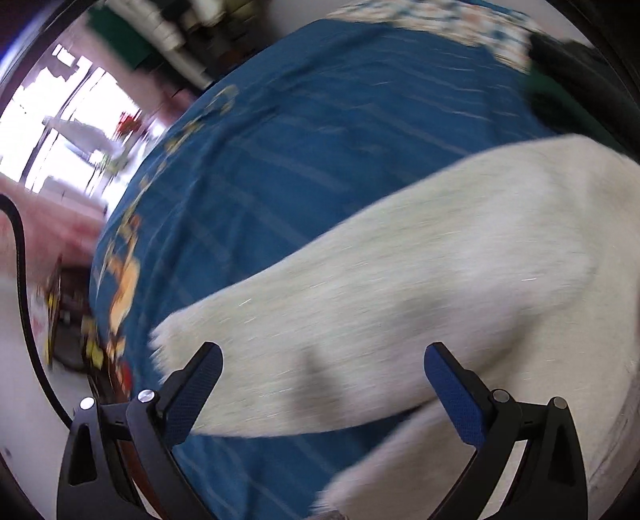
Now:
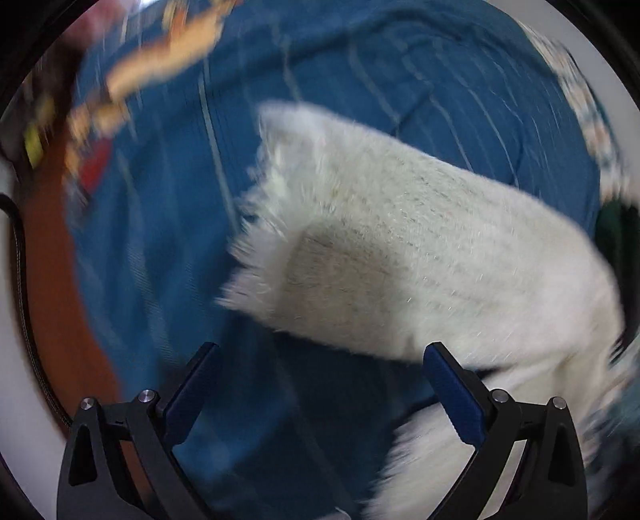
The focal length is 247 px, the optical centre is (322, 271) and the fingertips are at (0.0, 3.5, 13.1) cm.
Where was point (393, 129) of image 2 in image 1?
[226, 276]
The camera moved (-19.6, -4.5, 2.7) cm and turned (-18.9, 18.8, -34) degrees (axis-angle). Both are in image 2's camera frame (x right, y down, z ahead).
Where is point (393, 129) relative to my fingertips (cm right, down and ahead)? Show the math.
In image 1: (226, 276)
Lens distortion: too large to triangulate
Depth by eye ≈ 14.3 cm
Right of the camera ≈ 4.9 cm
Down from the camera ≈ -9.7 cm
Offset = (right, down, depth) - fingertips = (4.9, -9.7, 14.3) - (0.0, 3.5, 13.1) = (4.9, -13.2, 1.2) cm
Would closing now pinch that exact spot? no
